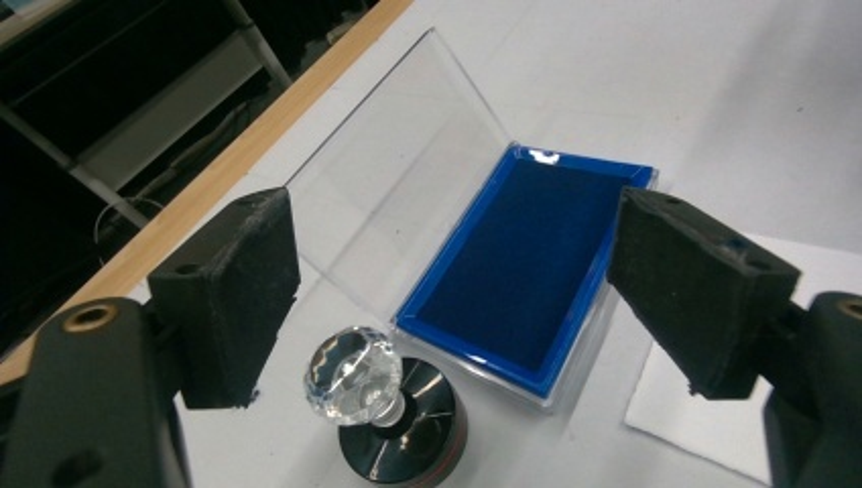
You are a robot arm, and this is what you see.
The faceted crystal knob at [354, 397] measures 3 centimetres across.
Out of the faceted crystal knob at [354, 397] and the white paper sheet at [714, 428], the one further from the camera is the white paper sheet.
